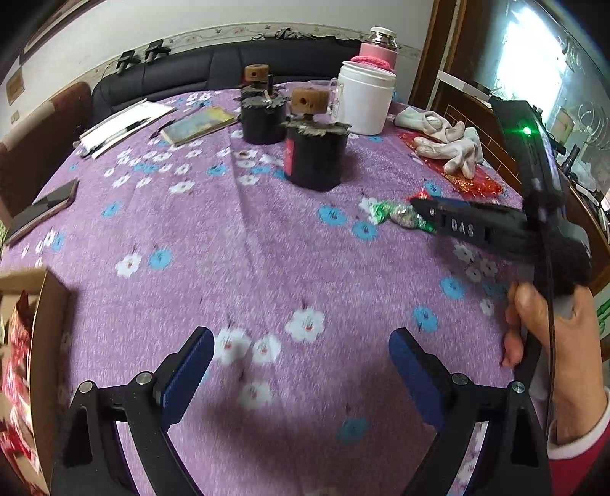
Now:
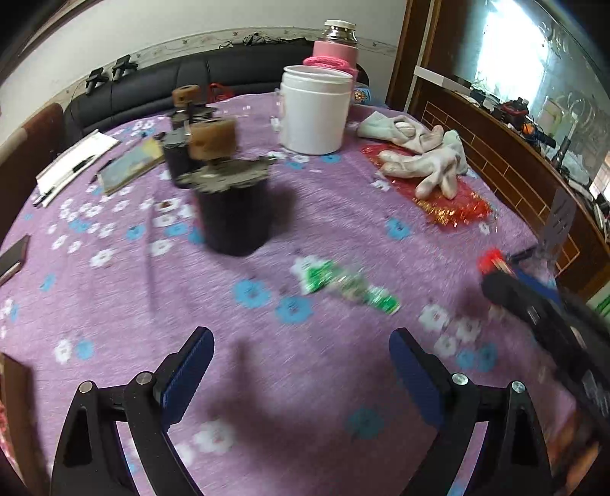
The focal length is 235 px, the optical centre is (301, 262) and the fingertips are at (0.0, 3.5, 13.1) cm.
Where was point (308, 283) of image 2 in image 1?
[374, 214]
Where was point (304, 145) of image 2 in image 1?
[355, 125]
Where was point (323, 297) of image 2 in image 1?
[385, 224]
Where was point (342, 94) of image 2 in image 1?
[388, 88]
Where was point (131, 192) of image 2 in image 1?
[202, 144]
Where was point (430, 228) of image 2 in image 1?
[455, 195]
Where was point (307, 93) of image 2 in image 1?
[361, 84]
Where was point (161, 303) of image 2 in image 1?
[253, 217]
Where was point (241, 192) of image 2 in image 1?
[333, 138]
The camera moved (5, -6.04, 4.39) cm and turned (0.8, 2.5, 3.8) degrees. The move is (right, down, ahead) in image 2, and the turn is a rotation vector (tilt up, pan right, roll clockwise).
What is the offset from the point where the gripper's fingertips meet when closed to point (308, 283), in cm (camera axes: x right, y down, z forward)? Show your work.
Same point in image 1: (374, 214)
Lens distortion: small
With the camera's turn undone = (374, 214) rotated by (-0.8, -2.5, -3.8) degrees = (360, 214)
Parallax in y = 214 - 283 = -69 px
Pixels from centre = 214 - 262 = -48 px
Depth = (focal length × move down - pixels from centre × move ahead) / parallax = (235 × (-6.04) - (-48) × 4.39) / (-69) = (-1419.4 - (-210.72)) / (-69) = -1208.68 / (-69) = 17.5 cm
Right of the camera = (x - centre x) × depth / focal length = (308 - 301) × 17.5 / 235 = 0.5 cm
Down from the camera = (y - centre y) × depth / focal length = (283 - 262) × 17.5 / 235 = 1.6 cm
Offset = (right, down, depth) - fingertips = (0.5, 1.6, 17.5) - (0.0, 3.5, 13.1) = (0.5, -1.9, 4.4) cm
Between the fingers? no
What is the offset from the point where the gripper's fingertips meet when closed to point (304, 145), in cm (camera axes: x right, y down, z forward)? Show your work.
Same point in image 1: (355, 125)
Lens distortion: too large to triangulate
Depth by eye ≈ 26.0 cm
Right of the camera ≈ 0.3 cm
Down from the camera ≈ -14.3 cm
Offset = (right, down, depth) - fingertips = (0.3, -14.3, 26.0) - (0.0, 3.5, 13.1) = (0.3, -17.8, 12.9) cm
Between the fingers? no
